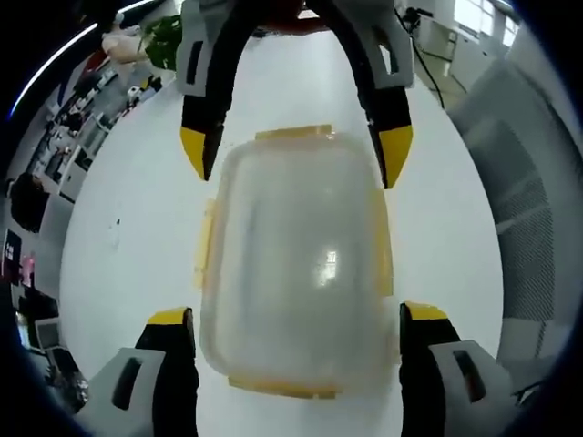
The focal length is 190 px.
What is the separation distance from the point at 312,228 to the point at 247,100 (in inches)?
10.75

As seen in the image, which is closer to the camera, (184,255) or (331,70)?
(184,255)

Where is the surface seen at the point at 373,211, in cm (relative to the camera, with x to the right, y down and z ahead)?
(7.3, -0.7, 17.5)

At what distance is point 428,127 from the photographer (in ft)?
0.693

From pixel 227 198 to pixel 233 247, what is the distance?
0.211 ft

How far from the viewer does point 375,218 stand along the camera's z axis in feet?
0.564

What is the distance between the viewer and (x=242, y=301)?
6.08 inches

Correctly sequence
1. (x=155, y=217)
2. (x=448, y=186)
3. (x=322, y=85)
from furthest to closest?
(x=322, y=85) > (x=155, y=217) > (x=448, y=186)

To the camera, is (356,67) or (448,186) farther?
(448,186)

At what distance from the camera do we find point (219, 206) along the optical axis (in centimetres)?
21.1

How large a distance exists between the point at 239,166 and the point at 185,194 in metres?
0.085

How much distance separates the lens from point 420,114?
0.732 feet

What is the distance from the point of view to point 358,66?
73 millimetres

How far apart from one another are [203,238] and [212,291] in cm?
6.1

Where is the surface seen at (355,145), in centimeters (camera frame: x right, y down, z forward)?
(7.1, -8.9, 21.4)

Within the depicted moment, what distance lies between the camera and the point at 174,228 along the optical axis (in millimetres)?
213

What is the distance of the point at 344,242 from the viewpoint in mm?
161
